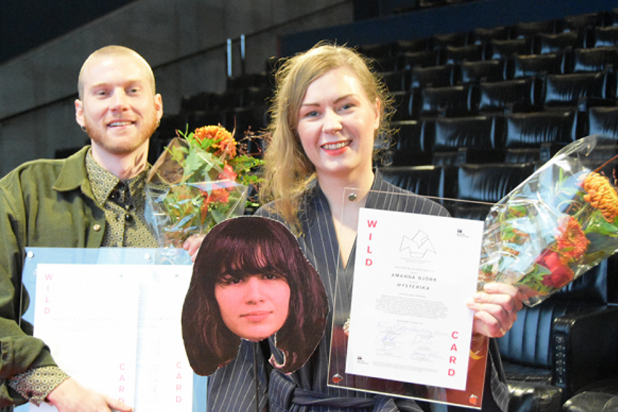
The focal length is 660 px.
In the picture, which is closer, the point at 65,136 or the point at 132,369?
the point at 132,369

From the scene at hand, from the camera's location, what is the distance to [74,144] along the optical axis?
6.28 metres

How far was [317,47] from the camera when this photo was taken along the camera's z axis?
4.26 ft

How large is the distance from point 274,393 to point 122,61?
74 cm

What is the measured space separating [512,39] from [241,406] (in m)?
5.62

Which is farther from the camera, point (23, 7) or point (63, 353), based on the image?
point (23, 7)

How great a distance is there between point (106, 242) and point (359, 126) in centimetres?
58

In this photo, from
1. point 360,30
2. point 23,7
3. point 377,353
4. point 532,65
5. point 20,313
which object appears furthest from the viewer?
point 360,30

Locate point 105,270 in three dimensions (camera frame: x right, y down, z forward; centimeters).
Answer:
(-40, 13, 128)

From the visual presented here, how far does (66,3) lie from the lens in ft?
20.7

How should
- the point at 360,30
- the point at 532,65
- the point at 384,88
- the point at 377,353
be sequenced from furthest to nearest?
1. the point at 360,30
2. the point at 532,65
3. the point at 384,88
4. the point at 377,353

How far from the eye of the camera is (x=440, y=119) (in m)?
4.22

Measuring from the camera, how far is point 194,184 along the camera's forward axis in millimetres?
1249

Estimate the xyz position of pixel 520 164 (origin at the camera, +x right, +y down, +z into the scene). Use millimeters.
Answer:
(968, -189, 3033)

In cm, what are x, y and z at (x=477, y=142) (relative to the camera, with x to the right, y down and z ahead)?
(104, -39, 407)

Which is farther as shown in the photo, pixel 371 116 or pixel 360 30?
pixel 360 30

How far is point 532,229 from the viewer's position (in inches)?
41.6

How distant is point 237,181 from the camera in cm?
133

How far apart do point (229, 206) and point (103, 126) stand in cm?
33

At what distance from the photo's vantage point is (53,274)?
1273 mm

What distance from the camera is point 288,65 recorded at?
1.36 meters

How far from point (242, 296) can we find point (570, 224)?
0.54 meters

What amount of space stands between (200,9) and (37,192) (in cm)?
651
